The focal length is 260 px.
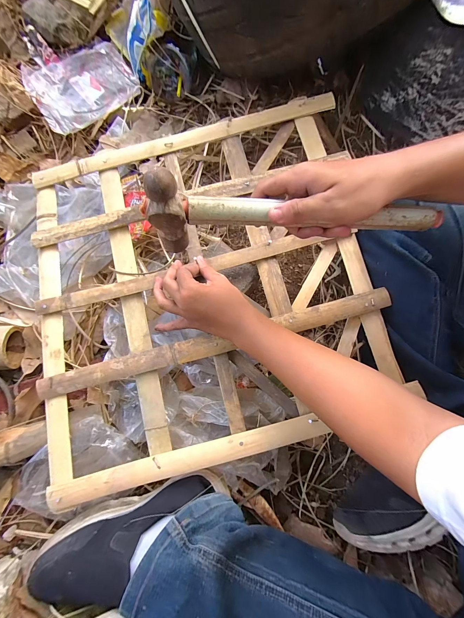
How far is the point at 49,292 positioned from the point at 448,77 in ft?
2.292

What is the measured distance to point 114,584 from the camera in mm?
302

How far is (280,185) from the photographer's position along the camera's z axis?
0.240m

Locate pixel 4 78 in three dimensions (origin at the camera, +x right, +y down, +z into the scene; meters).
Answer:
(-0.458, -0.465, 0.505)

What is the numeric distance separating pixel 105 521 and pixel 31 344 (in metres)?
0.308

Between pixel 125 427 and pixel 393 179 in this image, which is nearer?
pixel 393 179

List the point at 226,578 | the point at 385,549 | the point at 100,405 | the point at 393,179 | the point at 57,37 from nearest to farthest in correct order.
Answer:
the point at 393,179 < the point at 226,578 < the point at 385,549 < the point at 100,405 < the point at 57,37

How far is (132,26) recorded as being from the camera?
48.0cm

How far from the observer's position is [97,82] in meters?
0.557

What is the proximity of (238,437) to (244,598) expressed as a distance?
0.503 ft

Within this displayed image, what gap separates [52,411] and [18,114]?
595mm

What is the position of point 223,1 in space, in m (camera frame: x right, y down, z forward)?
(-0.013, -0.461, 0.379)

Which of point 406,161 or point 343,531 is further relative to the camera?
point 343,531

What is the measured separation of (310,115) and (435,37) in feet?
0.605

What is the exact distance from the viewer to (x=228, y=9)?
1.259 ft

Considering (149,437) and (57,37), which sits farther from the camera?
(57,37)

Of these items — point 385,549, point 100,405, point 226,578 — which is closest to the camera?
point 226,578

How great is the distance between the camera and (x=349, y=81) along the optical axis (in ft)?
1.770

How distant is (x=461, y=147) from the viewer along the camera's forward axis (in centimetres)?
22.1

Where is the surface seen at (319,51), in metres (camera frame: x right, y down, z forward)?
(0.141, -0.420, 0.416)

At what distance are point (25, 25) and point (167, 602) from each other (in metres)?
1.030

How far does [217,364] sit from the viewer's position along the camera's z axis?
368 millimetres

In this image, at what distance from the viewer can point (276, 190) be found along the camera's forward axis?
24.3 cm
